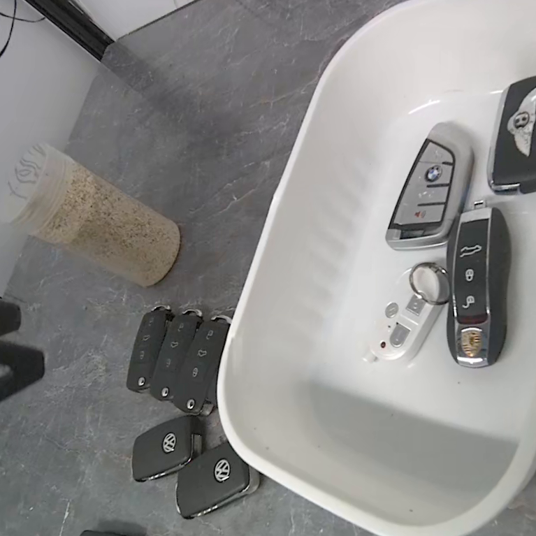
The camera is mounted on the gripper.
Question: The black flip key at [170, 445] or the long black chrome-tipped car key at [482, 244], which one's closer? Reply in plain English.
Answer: The closer one is the long black chrome-tipped car key.

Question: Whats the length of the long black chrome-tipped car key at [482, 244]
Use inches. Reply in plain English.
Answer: 3.2 inches, roughly.

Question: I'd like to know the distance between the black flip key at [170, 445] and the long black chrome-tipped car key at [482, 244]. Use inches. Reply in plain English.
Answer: Just about 9.4 inches.

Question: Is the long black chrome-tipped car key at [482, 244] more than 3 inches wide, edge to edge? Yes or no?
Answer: No

